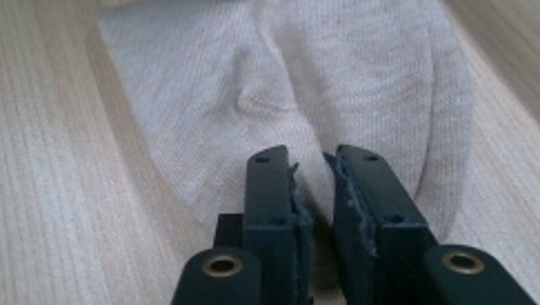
The segment joining the cloth at (x=334, y=54) and point (x=94, y=272) has a length of 0.077 m.
Point (x=136, y=30) and point (x=192, y=3) are 0.015 m apart.
The cloth at (x=334, y=54) lies at roughly 0.100 m from the camera.
A string stretched from point (x=327, y=18) to point (x=196, y=112) would measure 0.034 m.
From the viewpoint of this photo, point (x=327, y=18) is 0.102 m away.
